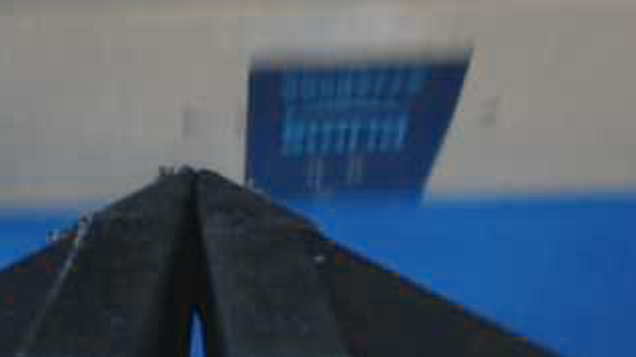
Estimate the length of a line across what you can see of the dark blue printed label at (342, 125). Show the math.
True size ≈ 5.0 cm
Opposite edges: (247, 125), (448, 125)
Size in the image = 448 − 247 = 201 px
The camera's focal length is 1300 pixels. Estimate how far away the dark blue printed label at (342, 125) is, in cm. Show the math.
Distance = focal length × true size ÷ size in the image = 1300 × 5.0 ÷ 201 = 32.3 cm
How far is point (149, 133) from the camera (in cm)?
31.8
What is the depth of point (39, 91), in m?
0.298
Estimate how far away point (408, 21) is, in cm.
27.8
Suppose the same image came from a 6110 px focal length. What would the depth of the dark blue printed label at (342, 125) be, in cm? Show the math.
Distance = focal length × true size ÷ size in the image = 6110 × 5.0 ÷ 201 = 152.0 cm
